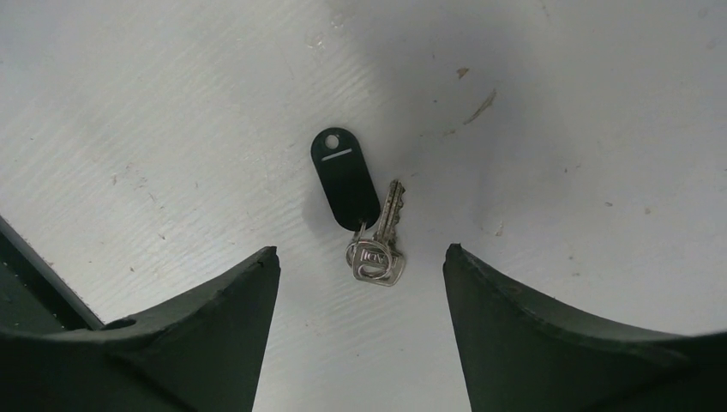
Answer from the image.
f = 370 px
Prompt: How far should you strafe to line up with the black-tagged key, in cm? Leave out the unit. Use signs: + is left.
Response: 1.0

Prompt: What distance separates the black-tagged key from the camera, in cm? Leave out the unit.
Response: 16.2

